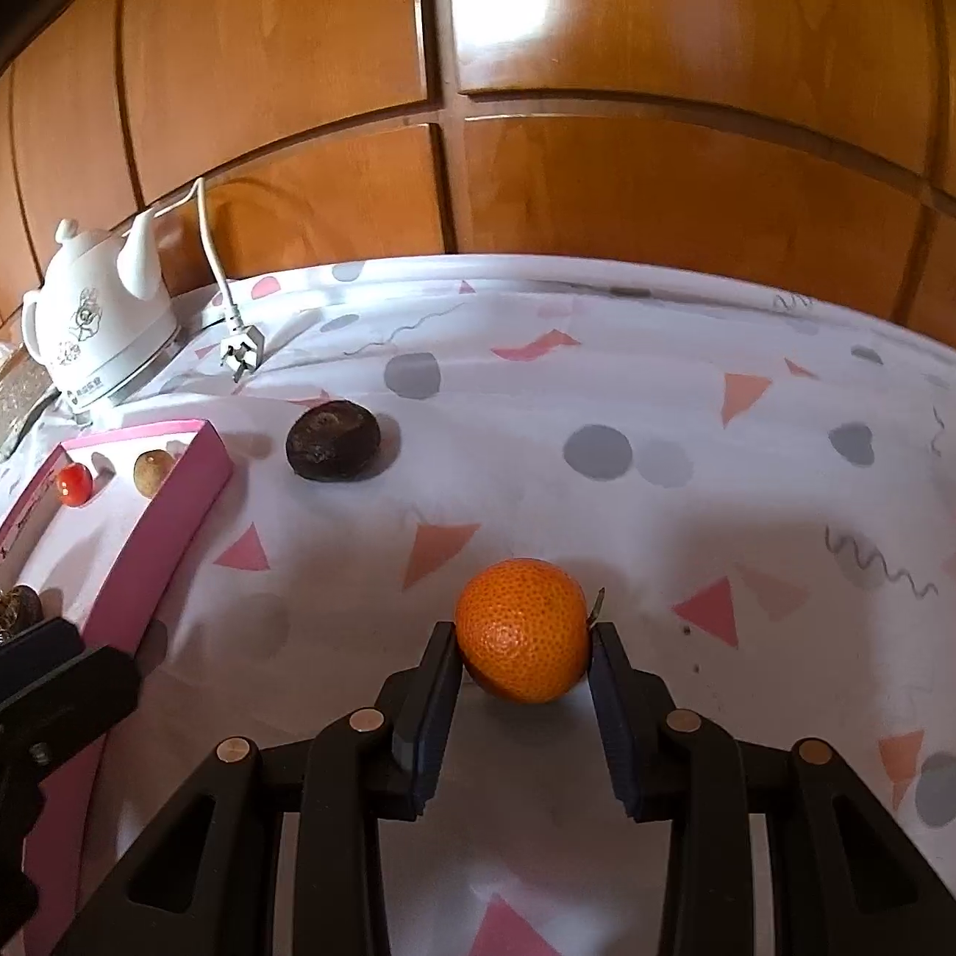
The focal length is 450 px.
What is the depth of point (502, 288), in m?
0.306
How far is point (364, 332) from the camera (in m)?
0.283
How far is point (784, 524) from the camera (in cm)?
17.0
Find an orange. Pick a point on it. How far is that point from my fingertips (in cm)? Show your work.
Where the fingertips would meet: at (526, 638), depth ≈ 12.9 cm
Orange: at (522, 629), depth ≈ 10.3 cm
Forward = object depth − fingertip depth = 10.3 − 12.9 = -2.6 cm
Right of the fingertips ≈ -0.1 cm
Down from the fingertips ≈ -0.9 cm
Total distance = √(forward² + right² + down²) = √((-2.6)² + (-0.1)² + (-0.9)²) = 2.8 cm
